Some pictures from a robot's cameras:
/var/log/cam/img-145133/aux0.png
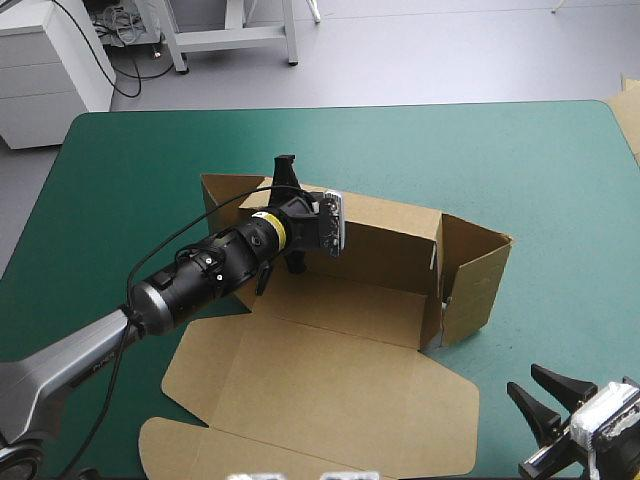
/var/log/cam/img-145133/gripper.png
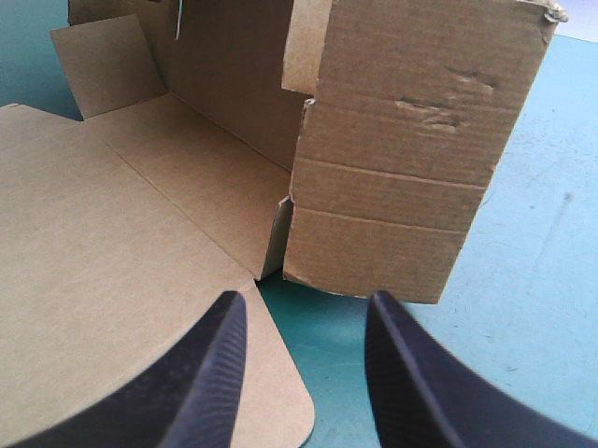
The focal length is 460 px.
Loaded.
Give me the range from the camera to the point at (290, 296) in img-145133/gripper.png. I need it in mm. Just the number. 320
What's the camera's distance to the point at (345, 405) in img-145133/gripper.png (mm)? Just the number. 264
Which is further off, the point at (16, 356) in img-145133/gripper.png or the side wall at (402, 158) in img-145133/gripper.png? point at (16, 356) in img-145133/gripper.png
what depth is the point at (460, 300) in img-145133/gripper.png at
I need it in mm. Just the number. 318
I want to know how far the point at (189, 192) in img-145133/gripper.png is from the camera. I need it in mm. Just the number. 397
